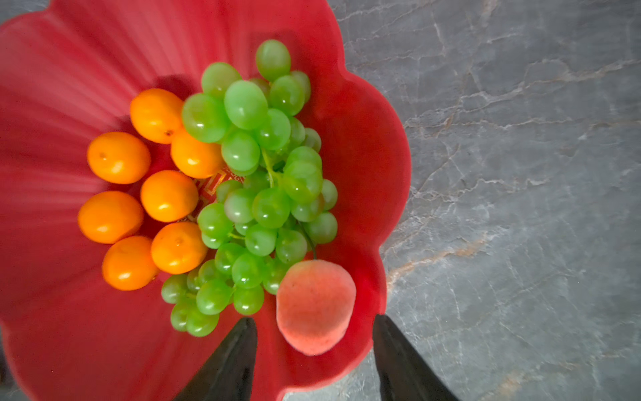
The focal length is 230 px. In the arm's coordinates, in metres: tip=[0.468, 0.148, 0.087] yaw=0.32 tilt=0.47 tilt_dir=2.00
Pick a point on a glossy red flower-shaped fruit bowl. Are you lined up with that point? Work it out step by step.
Glossy red flower-shaped fruit bowl: pixel (94, 344)
Going straight down, the gripper lands at: (312, 313)
Gap right in the picture ≈ -0.139 m
Gap up in the picture ≈ -0.034 m
Picture right, in the arm's axes = (cos(yaw), sin(yaw)) = (cos(0.32), sin(0.32)) = (0.949, 0.315)
Picture up, in the arm's axes = (-sin(yaw), cos(yaw)) = (-0.315, 0.949)
Move = gap right × picture right + gap up × picture up = -0.139 × (0.949, 0.315) + (-0.034) × (-0.315, 0.949) = (-0.121, -0.076) m
New position = tip + move = (0.468, 0.148) + (-0.121, -0.076) = (0.347, 0.072) m
Length of the move = √((-0.121)² + (-0.076)²) = 0.143 m
Lined up (within 0.02 m)? 0.143 ≥ 0.02, so no
